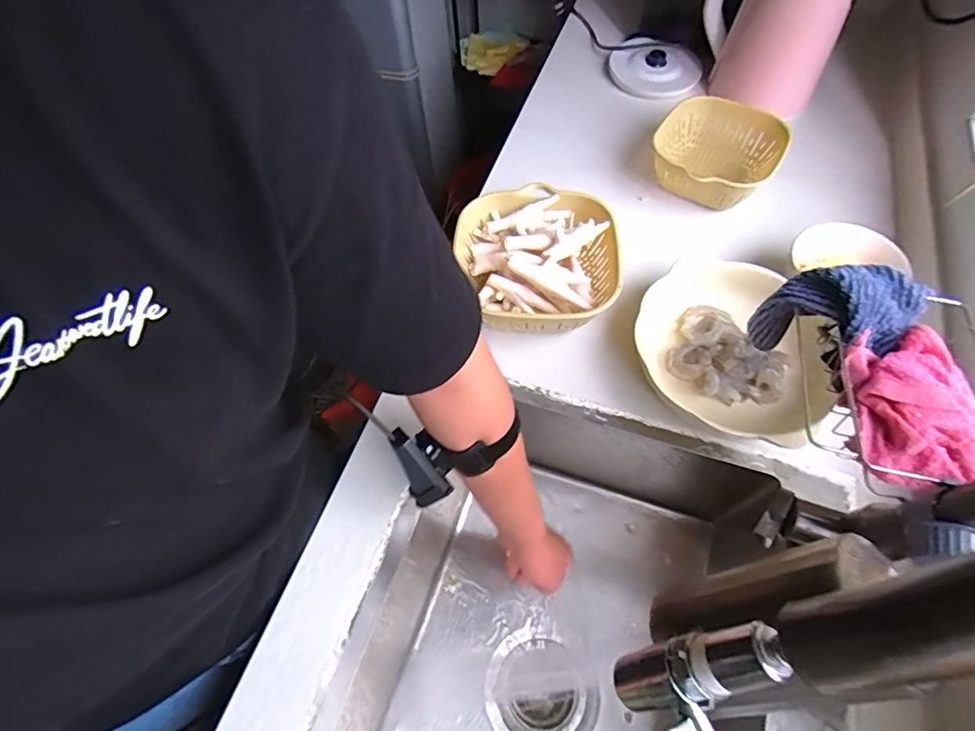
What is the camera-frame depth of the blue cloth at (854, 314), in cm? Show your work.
Edge pixels: (760, 305), (922, 314)
Real size parallel to the image plane ≈ 15.1 cm
Apparent size = √((922 - 760)² + (314 - 305)²) = 162 px
Focal length ≈ 500 px
Distance from the camera = focal length · real size / apparent size = 500 · 15.1 / 162 = 46.6 cm
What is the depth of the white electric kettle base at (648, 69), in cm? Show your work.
Edge pixels: (606, 71), (703, 71)
Real size parallel to the image plane ≈ 16.8 cm
Apparent size = 703 - 606 = 97 px
Distance from the camera = focal length · real size / apparent size = 500 · 16.8 / 97 = 86.6 cm
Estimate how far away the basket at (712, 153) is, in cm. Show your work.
Edge pixels: (651, 144), (789, 144)
Real size parallel to the image plane ≈ 20.4 cm
Apparent size = 789 - 651 = 138 px
Distance from the camera = focal length · real size / apparent size = 500 · 20.4 / 138 = 73.9 cm
